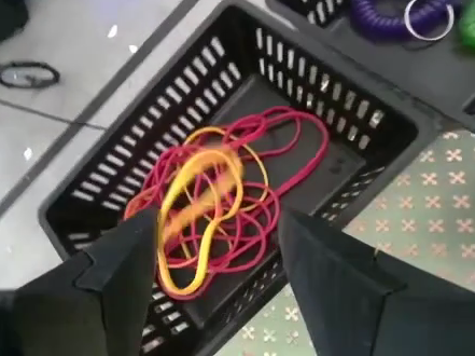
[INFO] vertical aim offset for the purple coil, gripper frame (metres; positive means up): 0.06
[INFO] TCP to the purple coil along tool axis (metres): 0.11
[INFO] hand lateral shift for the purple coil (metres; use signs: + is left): -0.10
